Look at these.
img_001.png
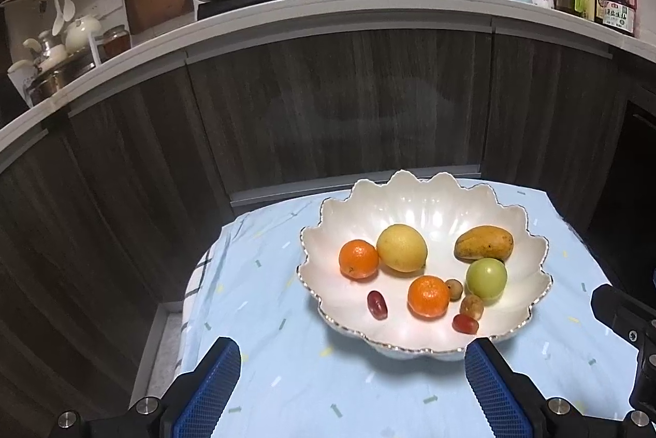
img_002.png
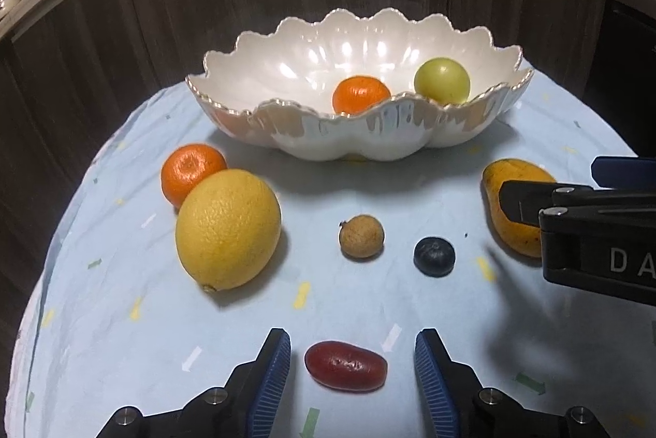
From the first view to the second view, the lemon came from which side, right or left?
Right.
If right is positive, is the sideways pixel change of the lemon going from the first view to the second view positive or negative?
Negative.
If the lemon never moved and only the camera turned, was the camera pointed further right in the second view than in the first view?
Yes.
